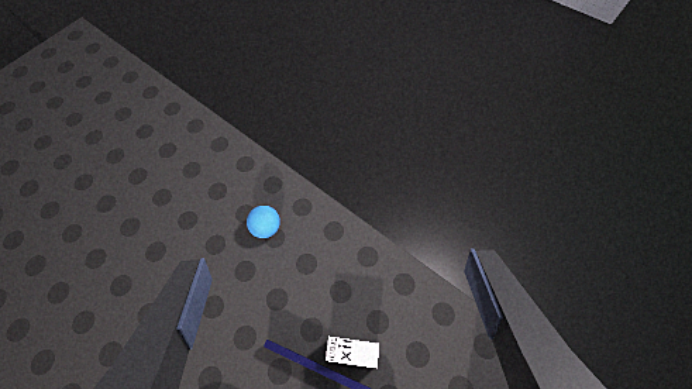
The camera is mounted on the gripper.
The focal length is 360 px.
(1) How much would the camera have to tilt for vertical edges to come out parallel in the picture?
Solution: 65°.
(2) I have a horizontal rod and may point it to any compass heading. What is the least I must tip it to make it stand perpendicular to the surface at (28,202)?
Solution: 90°.
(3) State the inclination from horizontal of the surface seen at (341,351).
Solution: 0°.
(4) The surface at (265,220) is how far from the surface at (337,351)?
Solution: 17.4 cm.
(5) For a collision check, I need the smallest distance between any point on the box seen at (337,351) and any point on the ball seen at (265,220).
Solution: 14.4 cm.
